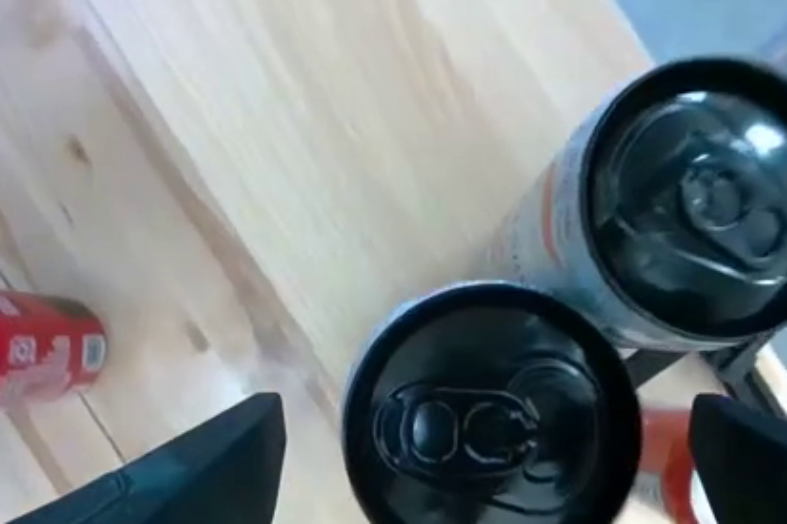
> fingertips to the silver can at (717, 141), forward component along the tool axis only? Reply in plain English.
The along-axis distance from the fingertips to the silver can at (717, 141) works out to 3.1 cm.
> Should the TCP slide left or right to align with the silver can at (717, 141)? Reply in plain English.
To bring the tool in line with the silver can at (717, 141), nudge it right.
